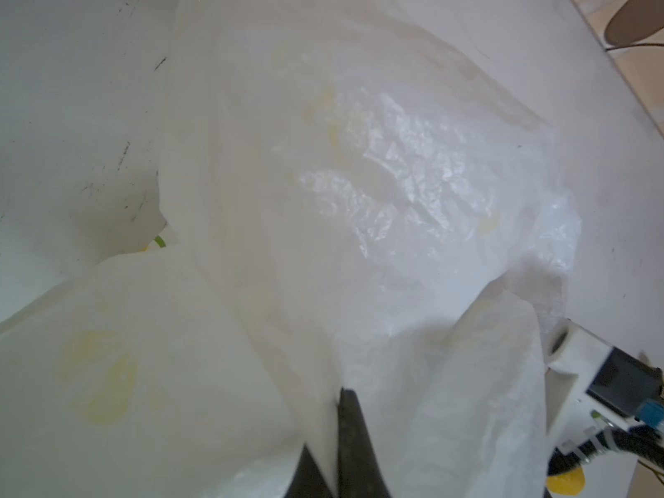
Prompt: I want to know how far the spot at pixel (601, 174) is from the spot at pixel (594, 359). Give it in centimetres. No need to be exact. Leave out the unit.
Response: 39

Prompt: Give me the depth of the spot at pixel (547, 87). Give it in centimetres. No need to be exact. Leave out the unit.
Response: 35

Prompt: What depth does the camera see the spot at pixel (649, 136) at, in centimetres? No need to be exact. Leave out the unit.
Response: 45

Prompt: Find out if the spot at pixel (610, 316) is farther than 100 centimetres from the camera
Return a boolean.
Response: False

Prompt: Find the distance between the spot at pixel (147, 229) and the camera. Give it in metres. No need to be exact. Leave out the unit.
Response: 0.21

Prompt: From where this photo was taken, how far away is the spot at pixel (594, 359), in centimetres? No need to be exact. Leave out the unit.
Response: 17

